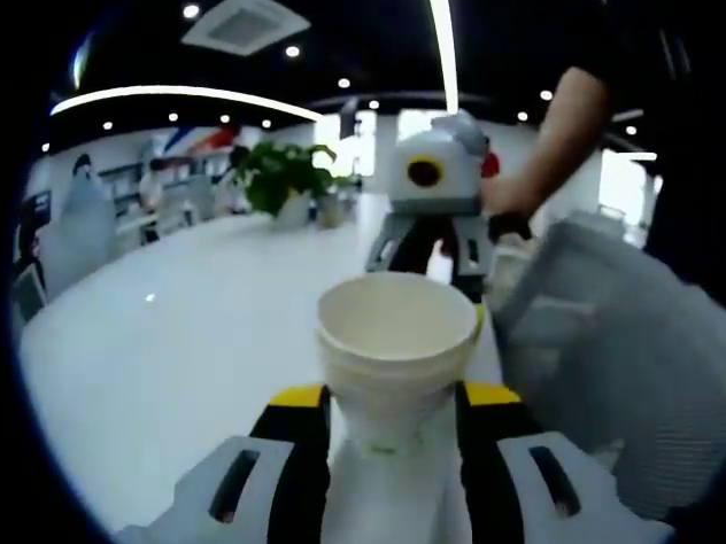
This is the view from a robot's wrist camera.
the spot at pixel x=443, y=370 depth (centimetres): 8.2
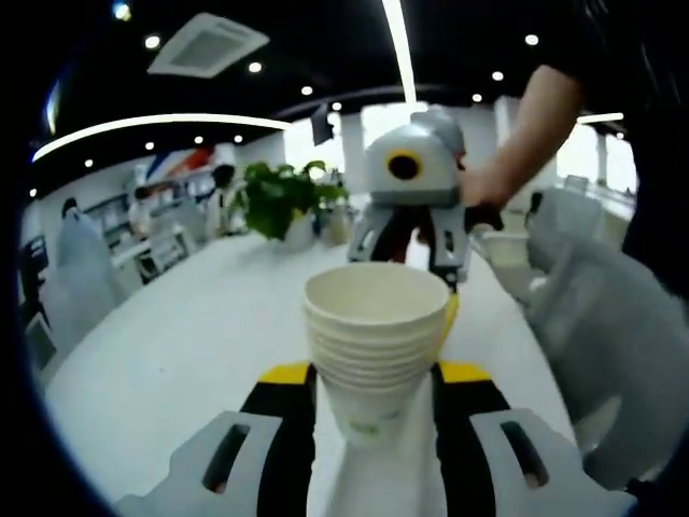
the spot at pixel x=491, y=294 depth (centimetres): 37.7
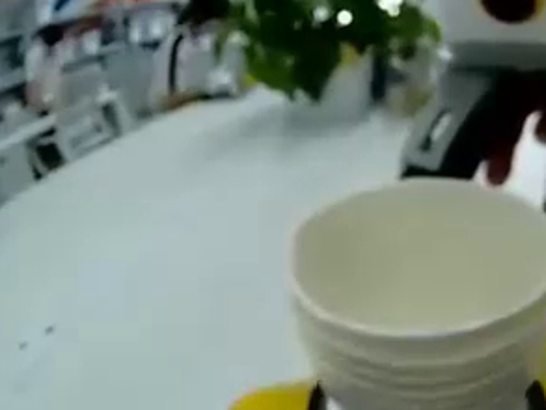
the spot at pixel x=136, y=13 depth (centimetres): 452.2
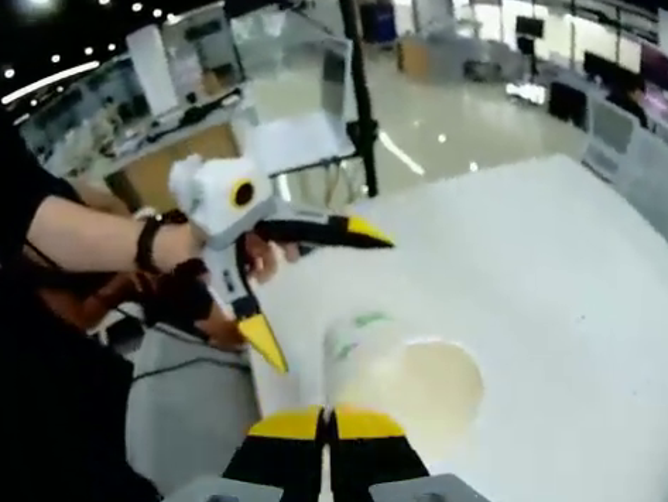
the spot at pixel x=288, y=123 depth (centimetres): 81.9
